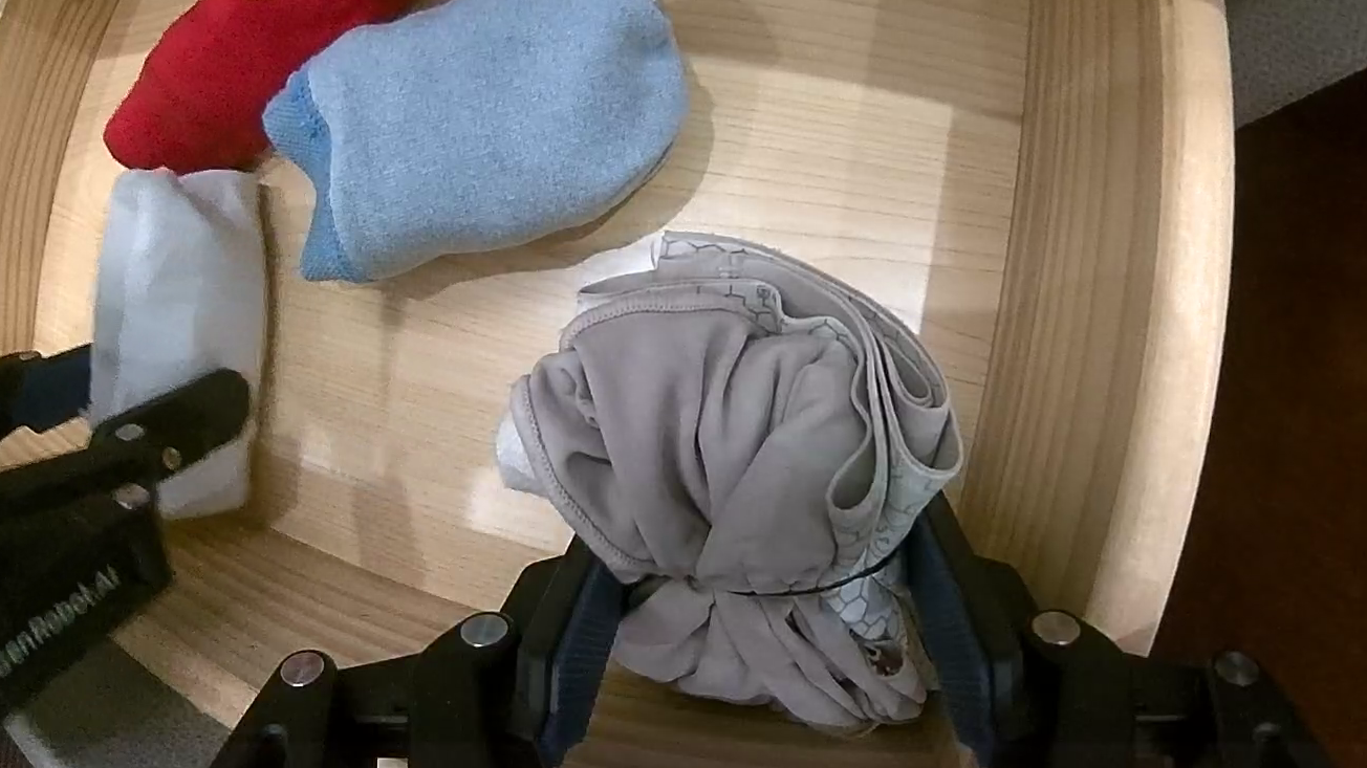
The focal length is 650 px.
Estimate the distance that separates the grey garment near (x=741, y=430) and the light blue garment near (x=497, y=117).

7.4 centimeters.

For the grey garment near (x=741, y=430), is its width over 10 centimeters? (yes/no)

No.

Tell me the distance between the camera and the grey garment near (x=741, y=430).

9.0 centimeters.

